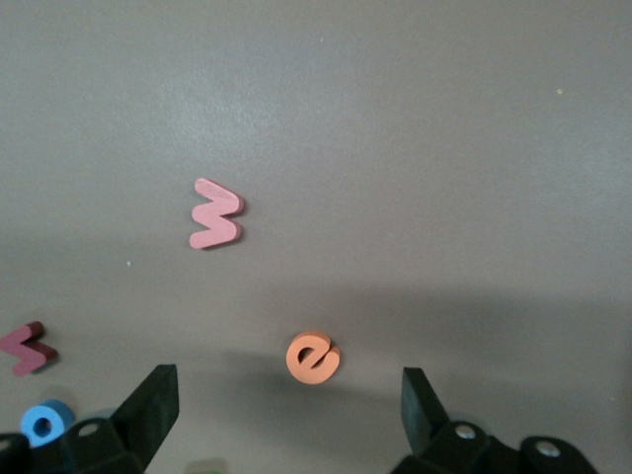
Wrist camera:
Question: Camera distance of the spot at pixel column 233, row 184? Reply in plain English.
Answer: Around 7.9 inches.

Question: Where along the depth axis is the spot at pixel column 28, row 335, counting from the camera? Reply in plain English.
Answer: Approximately 8.1 inches.

Question: Check whether the distance from the camera to the spot at pixel column 230, row 200 is below 3 inches.
Answer: nope

Question: what depth is the spot at pixel column 388, row 44 at
Reply in plain English.
Answer: The depth is 7.4 inches.

Question: Tell me how far into the scene the spot at pixel column 382, row 314 sits, measured from the camera. Reply in plain English.
Answer: I'd estimate 7.7 inches.

Question: Measure the spot at pixel column 460, row 419 to the spot at pixel column 489, row 319, straight line. Reply in plain English.
Answer: Just about 2.1 inches.

Question: At what distance from the camera does the spot at pixel column 489, row 319 appear? Reply in plain English.
Answer: Estimated at 7.6 inches.

Question: Guess how far the spot at pixel column 460, row 419 is from the lens. Reply in plain English.
Answer: 7.7 inches from the camera.

